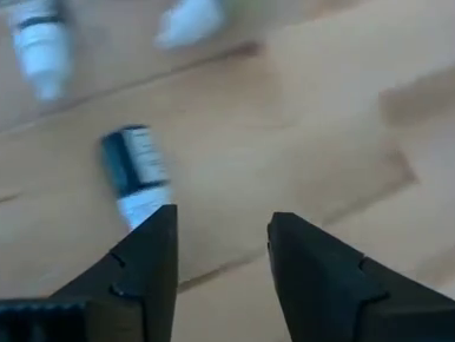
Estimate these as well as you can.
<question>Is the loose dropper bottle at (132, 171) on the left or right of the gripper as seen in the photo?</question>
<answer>Left.</answer>
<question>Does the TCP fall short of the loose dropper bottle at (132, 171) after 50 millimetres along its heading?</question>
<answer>No.</answer>
